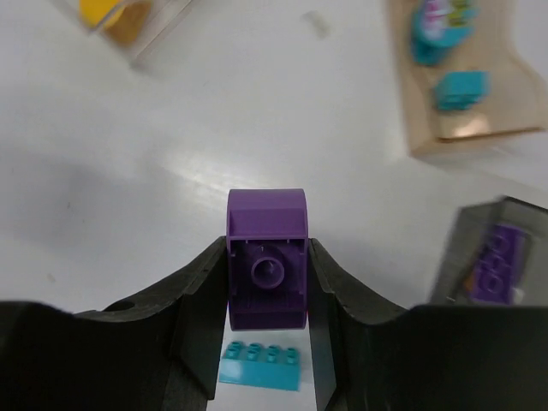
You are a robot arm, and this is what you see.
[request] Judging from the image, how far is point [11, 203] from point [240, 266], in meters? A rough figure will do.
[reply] 0.29 m
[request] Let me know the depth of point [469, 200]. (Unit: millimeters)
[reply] 294 mm
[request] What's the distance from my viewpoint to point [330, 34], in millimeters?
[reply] 310 mm
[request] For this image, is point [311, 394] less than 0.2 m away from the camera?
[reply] no
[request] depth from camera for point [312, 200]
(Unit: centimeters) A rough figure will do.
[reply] 30 cm
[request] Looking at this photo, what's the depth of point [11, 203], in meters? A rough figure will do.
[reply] 0.31 m
